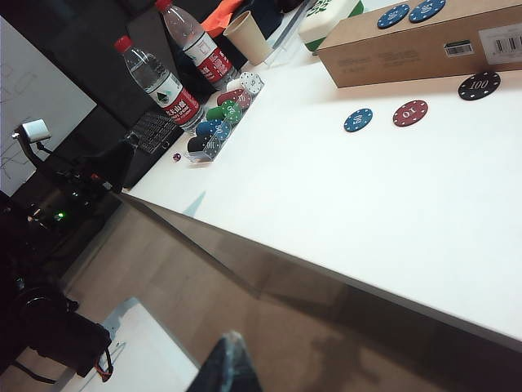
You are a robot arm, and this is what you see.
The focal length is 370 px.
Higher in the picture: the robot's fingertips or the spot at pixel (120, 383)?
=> the robot's fingertips
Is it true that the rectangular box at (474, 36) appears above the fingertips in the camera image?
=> yes
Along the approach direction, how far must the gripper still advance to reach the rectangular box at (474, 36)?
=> 0.33 meters
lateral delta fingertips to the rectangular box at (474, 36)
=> 0.20 meters to the right
